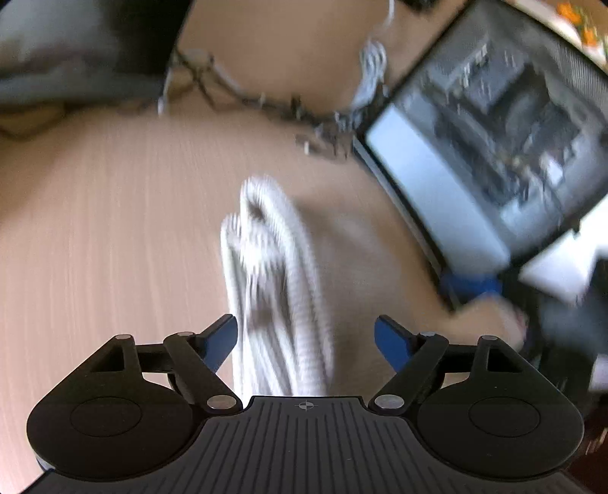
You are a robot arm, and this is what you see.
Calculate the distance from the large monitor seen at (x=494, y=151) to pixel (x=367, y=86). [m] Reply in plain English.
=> Estimated: 0.268 metres.
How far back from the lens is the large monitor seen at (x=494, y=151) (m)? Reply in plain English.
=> I'd estimate 0.291 metres.
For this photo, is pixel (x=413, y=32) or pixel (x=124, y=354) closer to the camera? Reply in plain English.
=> Pixel (x=124, y=354), I think.
